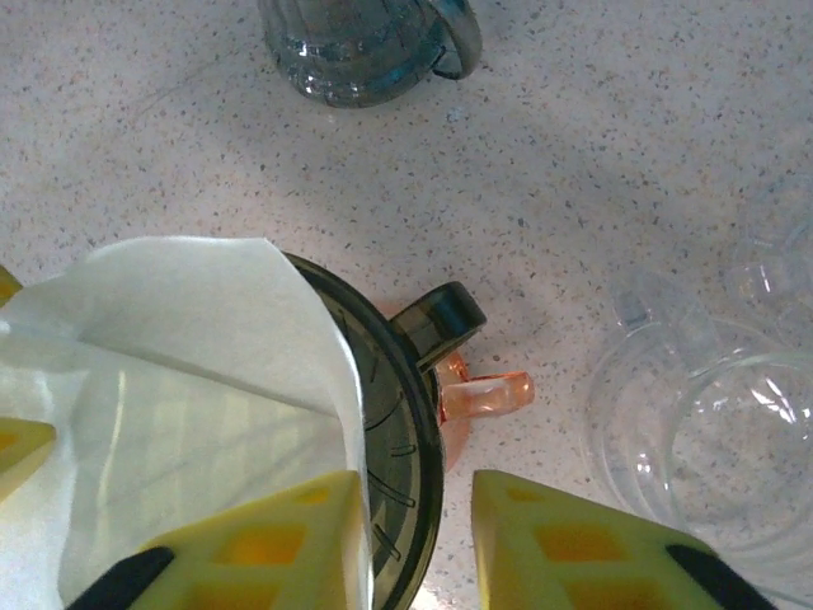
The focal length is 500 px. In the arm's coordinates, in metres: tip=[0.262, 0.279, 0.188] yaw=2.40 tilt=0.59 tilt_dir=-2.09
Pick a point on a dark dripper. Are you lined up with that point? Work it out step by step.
Dark dripper: pixel (409, 421)
Going straight down, the gripper lands at: (426, 477)
Offset right in the image ≈ -0.004 m
Offset up in the image ≈ 0.013 m
Image right, in the arm's axes = (cos(yaw), sin(yaw)) = (cos(2.40), sin(2.40)) = (-0.737, 0.675)
Image up, in the arm's axes = (-sin(yaw), cos(yaw)) = (-0.675, -0.737)
Move = offset right × image right + offset up × image up = -0.004 × (-0.737, 0.675) + 0.013 × (-0.675, -0.737) = (-0.006, -0.012) m
New position = tip + move = (0.262, 0.279) + (-0.006, -0.012) = (0.256, 0.267) m
Distance to move = √((-0.006)² + (-0.012)²) = 0.013 m
Lined up (within 0.02 m)? 0.013 < 0.02, so yes
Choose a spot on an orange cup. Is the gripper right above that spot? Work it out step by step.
Orange cup: pixel (489, 398)
Going straight down, the gripper lands at: (426, 477)
Offset right in the image ≈ 0.013 m
Offset up in the image ≈ 0.011 m
Image right, in the arm's axes = (cos(yaw), sin(yaw)) = (cos(2.40), sin(2.40)) = (-0.737, 0.675)
Image up, in the arm's axes = (-sin(yaw), cos(yaw)) = (-0.675, -0.737)
Move = offset right × image right + offset up × image up = 0.013 × (-0.737, 0.675) + 0.011 × (-0.675, -0.737) = (-0.017, 0.001) m
New position = tip + move = (0.262, 0.279) + (-0.017, 0.001) = (0.245, 0.280) m
Distance to move = √((-0.017)² + 0.001²) = 0.017 m
Lined up (within 0.02 m)? 0.017 < 0.02, so yes
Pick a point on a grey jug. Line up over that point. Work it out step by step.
Grey jug: pixel (362, 38)
Going straight down, the gripper lands at: (426, 477)
Offset right in the image ≈ -0.041 m
Offset up in the image ≈ 0.179 m
Image right, in the arm's axes = (cos(yaw), sin(yaw)) = (cos(2.40), sin(2.40)) = (-0.737, 0.675)
Image up, in the arm's axes = (-sin(yaw), cos(yaw)) = (-0.675, -0.737)
Move = offset right × image right + offset up × image up = -0.041 × (-0.737, 0.675) + 0.179 × (-0.675, -0.737) = (-0.091, -0.160) m
New position = tip + move = (0.262, 0.279) + (-0.091, -0.160) = (0.171, 0.119) m
Distance to move = √((-0.091)² + (-0.160)²) = 0.184 m
Lined up before moving (within 0.02 m)? 0.184 ≥ 0.02, so no
